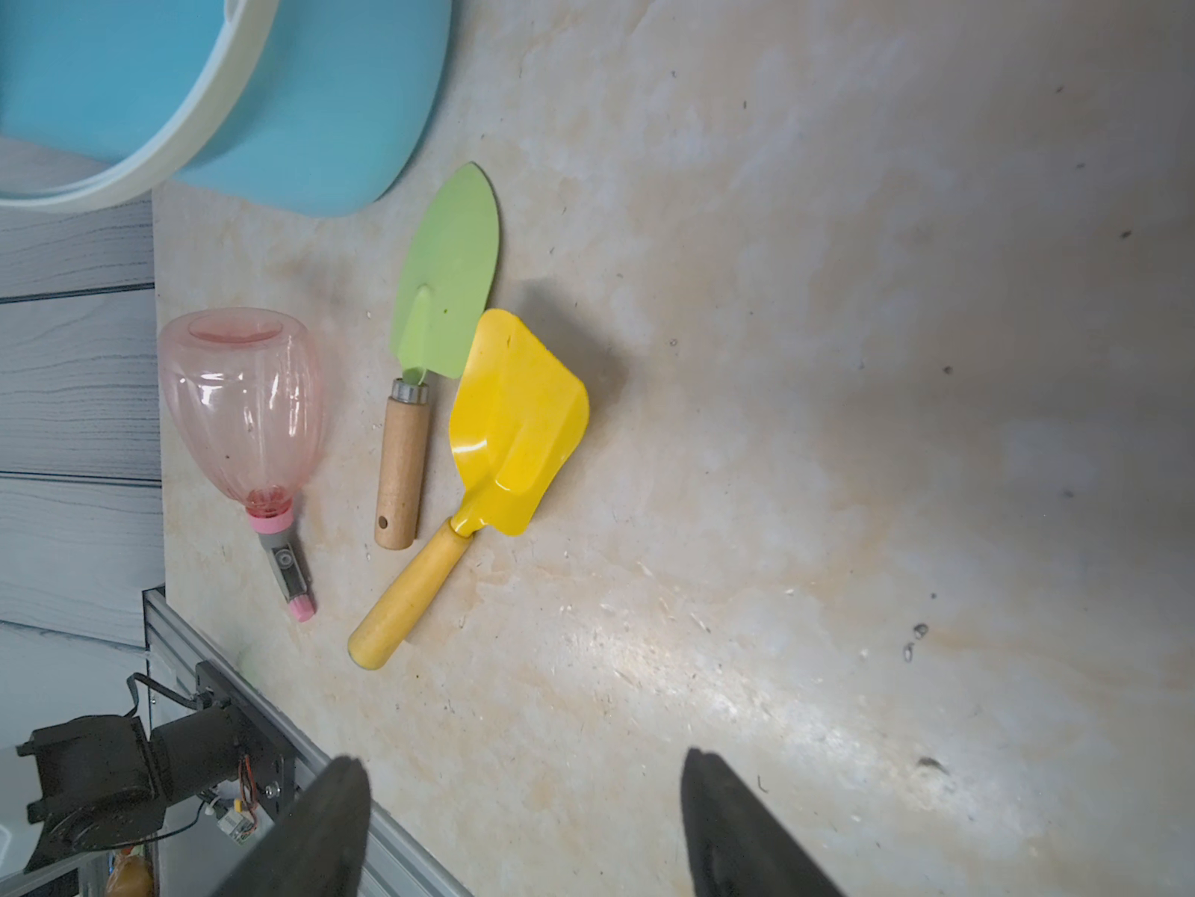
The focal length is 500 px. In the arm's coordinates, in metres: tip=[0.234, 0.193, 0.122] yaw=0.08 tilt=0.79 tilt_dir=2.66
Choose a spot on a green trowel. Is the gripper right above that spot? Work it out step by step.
Green trowel: at (449, 269)
Going straight down, the gripper lands at: (730, 614)
Offset right in the picture ~ -0.137 m
Offset up in the picture ~ 0.133 m
Picture right, in the arm's axes = (cos(yaw), sin(yaw)) = (cos(0.08), sin(0.08)) = (0.997, 0.080)
Picture up, in the arm's axes = (-sin(yaw), cos(yaw)) = (-0.080, 0.997)
Move = offset right * picture right + offset up * picture up = -0.137 * (0.997, 0.080) + 0.133 * (-0.080, 0.997) = (-0.147, 0.122) m
Goal = tip + move = (0.234, 0.193) + (-0.147, 0.122) = (0.087, 0.315) m
Length of the move = sqrt((-0.147)**2 + 0.122**2) = 0.191 m
Lined up (within 0.02 m)? 0.191 >= 0.02, so no
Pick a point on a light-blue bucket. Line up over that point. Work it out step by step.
Light-blue bucket: at (269, 101)
Going straight down, the gripper lands at: (730, 614)
Offset right in the picture ~ -0.149 m
Offset up in the picture ~ 0.177 m
Picture right, in the arm's axes = (cos(yaw), sin(yaw)) = (cos(0.08), sin(0.08)) = (0.997, 0.080)
Picture up, in the arm's axes = (-sin(yaw), cos(yaw)) = (-0.080, 0.997)
Move = offset right * picture right + offset up * picture up = -0.149 * (0.997, 0.080) + 0.177 * (-0.080, 0.997) = (-0.163, 0.165) m
Goal = tip + move = (0.234, 0.193) + (-0.163, 0.165) = (0.071, 0.358) m
Length of the move = sqrt((-0.163)**2 + 0.165**2) = 0.232 m
Lined up before moving (within 0.02 m)? 0.232 >= 0.02, so no
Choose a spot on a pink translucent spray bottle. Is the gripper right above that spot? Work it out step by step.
Pink translucent spray bottle: at (240, 375)
Going straight down, the gripper lands at: (730, 614)
Offset right in the picture ~ -0.246 m
Offset up in the picture ~ 0.087 m
Picture right, in the arm's axes = (cos(yaw), sin(yaw)) = (cos(0.08), sin(0.08)) = (0.997, 0.080)
Picture up, in the arm's axes = (-sin(yaw), cos(yaw)) = (-0.080, 0.997)
Move = offset right * picture right + offset up * picture up = -0.246 * (0.997, 0.080) + 0.087 * (-0.080, 0.997) = (-0.252, 0.067) m
Goal = tip + move = (0.234, 0.193) + (-0.252, 0.067) = (-0.018, 0.260) m
Length of the move = sqrt((-0.252)**2 + 0.067**2) = 0.261 m
Lined up (within 0.02 m)? 0.261 >= 0.02, so no
